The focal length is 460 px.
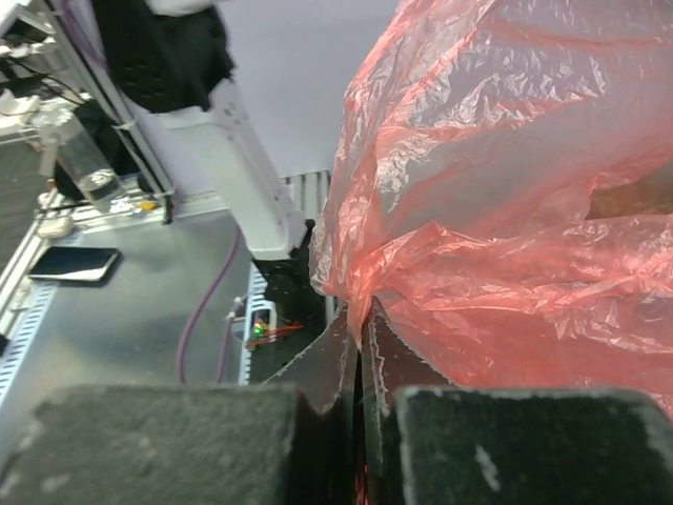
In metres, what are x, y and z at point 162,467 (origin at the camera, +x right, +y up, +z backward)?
(-0.011, -0.014, -0.030)

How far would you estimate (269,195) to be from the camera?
0.483 metres

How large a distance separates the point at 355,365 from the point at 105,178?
36.69 inches

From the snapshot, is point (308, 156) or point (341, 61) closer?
point (341, 61)

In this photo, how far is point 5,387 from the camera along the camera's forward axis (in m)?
0.663

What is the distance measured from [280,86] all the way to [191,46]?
38.2 centimetres

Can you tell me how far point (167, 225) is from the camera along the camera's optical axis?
2.762 ft

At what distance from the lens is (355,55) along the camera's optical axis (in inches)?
27.61

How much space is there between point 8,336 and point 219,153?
0.541m

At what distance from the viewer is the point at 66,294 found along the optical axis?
2.524 feet

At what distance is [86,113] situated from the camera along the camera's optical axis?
0.888 m

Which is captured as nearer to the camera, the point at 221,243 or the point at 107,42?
the point at 107,42

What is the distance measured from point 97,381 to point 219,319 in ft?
0.586

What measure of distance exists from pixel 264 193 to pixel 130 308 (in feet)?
1.221

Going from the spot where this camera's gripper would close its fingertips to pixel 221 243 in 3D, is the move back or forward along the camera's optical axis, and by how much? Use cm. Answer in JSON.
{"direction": "forward", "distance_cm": 63.3}

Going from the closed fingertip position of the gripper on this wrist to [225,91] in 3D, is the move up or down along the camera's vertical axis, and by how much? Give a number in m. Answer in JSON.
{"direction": "up", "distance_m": 0.162}

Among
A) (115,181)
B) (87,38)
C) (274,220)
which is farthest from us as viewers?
(115,181)

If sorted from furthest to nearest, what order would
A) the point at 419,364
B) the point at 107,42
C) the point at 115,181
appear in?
the point at 115,181, the point at 107,42, the point at 419,364

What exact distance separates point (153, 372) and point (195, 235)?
0.264 m

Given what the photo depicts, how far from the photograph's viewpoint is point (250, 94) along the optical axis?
0.747m

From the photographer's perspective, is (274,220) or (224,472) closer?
(224,472)

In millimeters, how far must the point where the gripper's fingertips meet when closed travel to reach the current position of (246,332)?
515

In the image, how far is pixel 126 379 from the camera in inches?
24.83

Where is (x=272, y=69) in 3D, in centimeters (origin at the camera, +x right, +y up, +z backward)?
(-9.8, 28.5, -71.7)

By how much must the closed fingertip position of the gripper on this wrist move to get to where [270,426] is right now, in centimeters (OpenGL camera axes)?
(-1.3, 0.5, 11.7)

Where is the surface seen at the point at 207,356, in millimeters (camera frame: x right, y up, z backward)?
(-174, -141, -629)

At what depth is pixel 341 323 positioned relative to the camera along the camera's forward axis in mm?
114
